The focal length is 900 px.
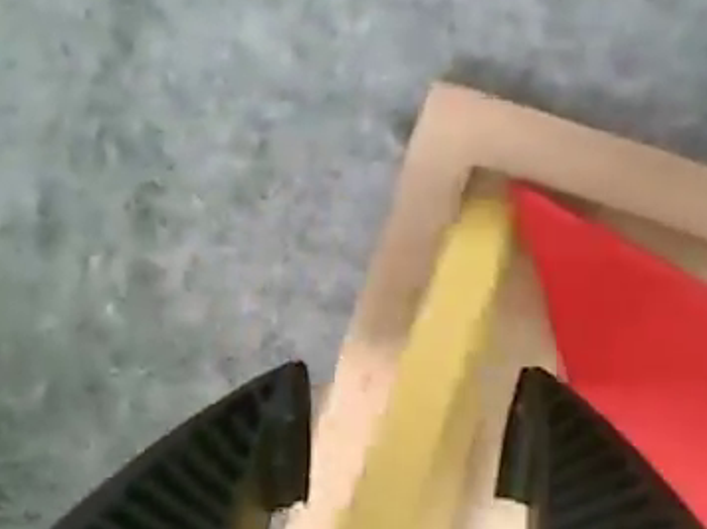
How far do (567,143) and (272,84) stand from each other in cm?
4.9

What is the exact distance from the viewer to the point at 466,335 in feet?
0.41

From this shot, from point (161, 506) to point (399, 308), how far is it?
53 millimetres

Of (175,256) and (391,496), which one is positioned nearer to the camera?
(391,496)

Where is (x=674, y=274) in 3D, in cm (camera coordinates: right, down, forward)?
(4.6, 0.1, 13.0)

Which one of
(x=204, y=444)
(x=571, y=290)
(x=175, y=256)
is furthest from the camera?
(x=175, y=256)

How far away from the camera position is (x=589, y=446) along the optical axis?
0.362 ft

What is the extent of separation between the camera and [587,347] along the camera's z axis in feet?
0.45

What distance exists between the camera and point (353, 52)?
143 mm

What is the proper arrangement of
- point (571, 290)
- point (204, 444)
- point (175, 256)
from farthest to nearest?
point (175, 256), point (571, 290), point (204, 444)

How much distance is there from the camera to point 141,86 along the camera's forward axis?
151 mm

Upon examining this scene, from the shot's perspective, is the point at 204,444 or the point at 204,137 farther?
the point at 204,137

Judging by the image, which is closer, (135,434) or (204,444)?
(204,444)

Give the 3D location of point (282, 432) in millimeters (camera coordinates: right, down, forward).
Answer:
(-9, 21, 113)

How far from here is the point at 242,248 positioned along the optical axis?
0.501 feet

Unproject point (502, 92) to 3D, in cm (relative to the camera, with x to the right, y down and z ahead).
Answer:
(2.3, -2.7, 14.0)

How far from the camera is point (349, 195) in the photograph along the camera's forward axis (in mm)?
147

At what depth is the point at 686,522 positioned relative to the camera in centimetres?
9.7

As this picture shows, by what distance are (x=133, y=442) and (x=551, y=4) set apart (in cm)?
10.4

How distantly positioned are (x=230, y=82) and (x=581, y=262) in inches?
2.50

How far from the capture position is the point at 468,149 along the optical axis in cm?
13.3

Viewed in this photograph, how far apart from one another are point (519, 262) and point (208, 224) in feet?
0.17

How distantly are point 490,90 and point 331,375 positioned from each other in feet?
0.18
